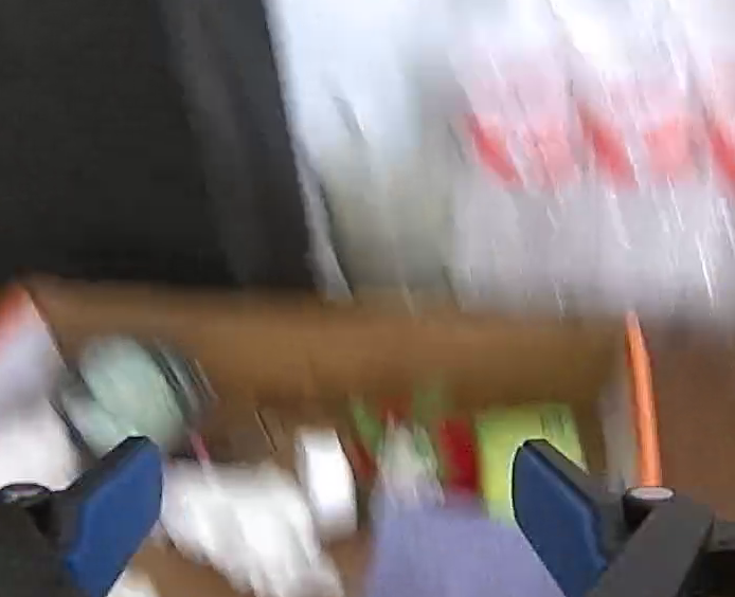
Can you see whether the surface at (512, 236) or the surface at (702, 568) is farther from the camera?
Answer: The surface at (512, 236).
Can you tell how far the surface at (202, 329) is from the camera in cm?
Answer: 40.2 cm.
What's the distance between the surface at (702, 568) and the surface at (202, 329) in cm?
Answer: 34.3 cm.
